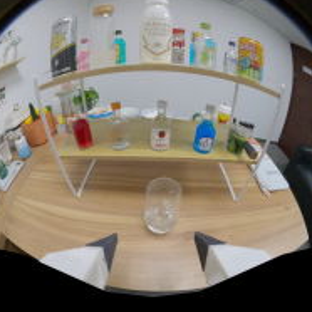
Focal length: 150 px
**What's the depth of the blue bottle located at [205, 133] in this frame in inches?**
Depth: 10.6 inches.

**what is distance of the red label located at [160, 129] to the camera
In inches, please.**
The depth is 10.6 inches.

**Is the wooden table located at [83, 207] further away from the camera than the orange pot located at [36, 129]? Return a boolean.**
False

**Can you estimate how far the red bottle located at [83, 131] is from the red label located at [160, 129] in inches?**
Roughly 6.3 inches in a straight line.

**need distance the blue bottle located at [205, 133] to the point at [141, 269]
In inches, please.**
~12.1 inches

